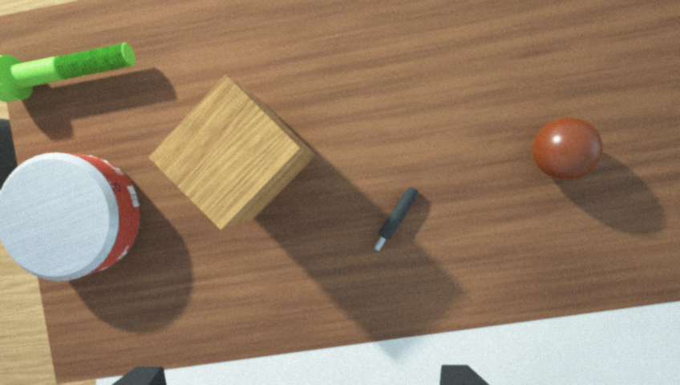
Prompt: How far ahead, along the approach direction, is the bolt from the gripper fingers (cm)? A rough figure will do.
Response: 22 cm

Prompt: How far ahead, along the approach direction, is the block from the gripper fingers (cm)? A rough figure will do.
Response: 14 cm

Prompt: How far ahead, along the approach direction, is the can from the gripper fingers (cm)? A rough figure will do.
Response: 17 cm

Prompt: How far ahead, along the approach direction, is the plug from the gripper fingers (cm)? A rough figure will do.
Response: 18 cm

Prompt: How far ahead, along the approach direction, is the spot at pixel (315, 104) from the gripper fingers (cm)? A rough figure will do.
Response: 22 cm

